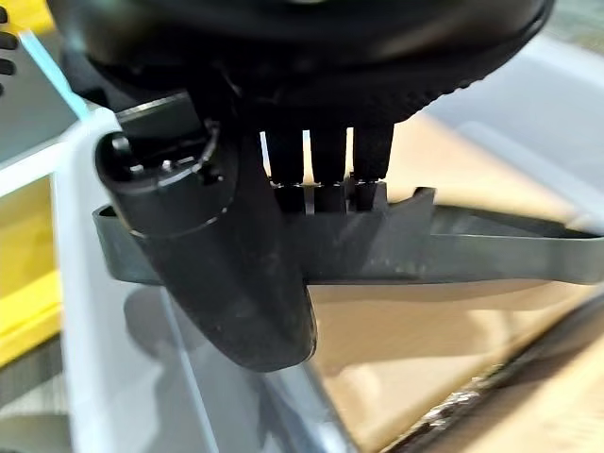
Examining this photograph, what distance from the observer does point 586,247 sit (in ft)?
0.388

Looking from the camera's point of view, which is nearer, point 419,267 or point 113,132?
point 113,132

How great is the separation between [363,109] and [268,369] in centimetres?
7.6

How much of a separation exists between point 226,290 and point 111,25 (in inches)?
1.92

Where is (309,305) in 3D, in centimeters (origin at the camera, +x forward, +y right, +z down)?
(8.2, 0.2, 2.0)

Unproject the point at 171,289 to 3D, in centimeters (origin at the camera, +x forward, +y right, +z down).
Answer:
(6.3, -2.9, 1.2)

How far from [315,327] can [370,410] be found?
0.101 meters

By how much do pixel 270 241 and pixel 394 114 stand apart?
4.1 cm

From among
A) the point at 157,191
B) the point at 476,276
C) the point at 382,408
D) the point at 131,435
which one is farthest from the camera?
the point at 382,408

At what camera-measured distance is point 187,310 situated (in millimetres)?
67

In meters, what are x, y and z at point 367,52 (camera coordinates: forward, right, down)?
(0.046, 0.011, -0.029)

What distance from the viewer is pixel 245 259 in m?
0.060

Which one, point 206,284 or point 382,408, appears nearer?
point 206,284

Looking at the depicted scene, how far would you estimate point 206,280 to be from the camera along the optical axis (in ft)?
0.198

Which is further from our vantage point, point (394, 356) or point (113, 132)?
point (394, 356)

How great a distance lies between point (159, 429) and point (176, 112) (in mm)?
166

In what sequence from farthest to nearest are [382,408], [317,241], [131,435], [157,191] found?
1. [382,408]
2. [131,435]
3. [317,241]
4. [157,191]

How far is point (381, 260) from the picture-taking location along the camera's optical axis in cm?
8.4

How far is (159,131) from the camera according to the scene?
5.0 centimetres

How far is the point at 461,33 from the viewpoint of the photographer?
0.043 metres

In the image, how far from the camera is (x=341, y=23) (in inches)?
1.60

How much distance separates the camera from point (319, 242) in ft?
0.255

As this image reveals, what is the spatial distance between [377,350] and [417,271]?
4.16 inches
